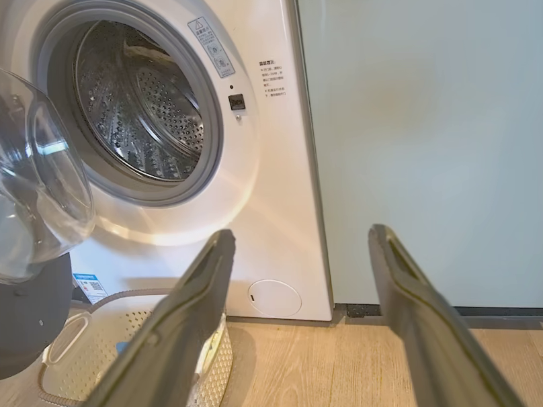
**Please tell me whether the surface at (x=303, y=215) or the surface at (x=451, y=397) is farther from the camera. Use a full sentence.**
Out of the surface at (x=303, y=215) and the surface at (x=451, y=397), the one further from the camera is the surface at (x=303, y=215).

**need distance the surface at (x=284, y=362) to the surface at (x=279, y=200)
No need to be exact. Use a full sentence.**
Between the surface at (x=284, y=362) and the surface at (x=279, y=200), the distance is 34cm.

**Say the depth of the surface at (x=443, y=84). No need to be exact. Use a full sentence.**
The camera sees the surface at (x=443, y=84) at a depth of 39cm.

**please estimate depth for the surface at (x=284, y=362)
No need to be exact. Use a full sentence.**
From the viewpoint of this photo, the surface at (x=284, y=362) is 66cm away.

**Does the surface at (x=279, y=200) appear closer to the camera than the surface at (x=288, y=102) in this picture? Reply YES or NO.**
NO

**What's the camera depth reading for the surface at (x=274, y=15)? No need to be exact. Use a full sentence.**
The estimated depth of the surface at (x=274, y=15) from the camera is 40cm.

